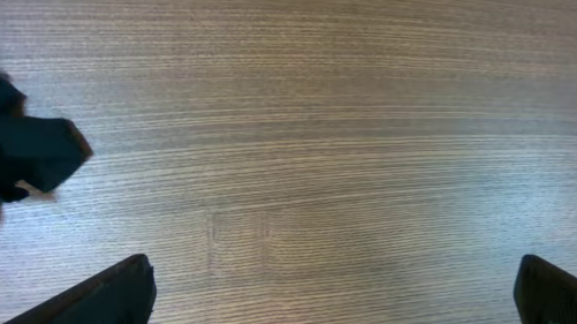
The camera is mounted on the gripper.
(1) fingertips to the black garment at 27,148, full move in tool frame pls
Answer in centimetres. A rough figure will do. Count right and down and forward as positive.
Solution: [-19, 3, 13]
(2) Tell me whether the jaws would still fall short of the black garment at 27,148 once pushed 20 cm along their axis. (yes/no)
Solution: no
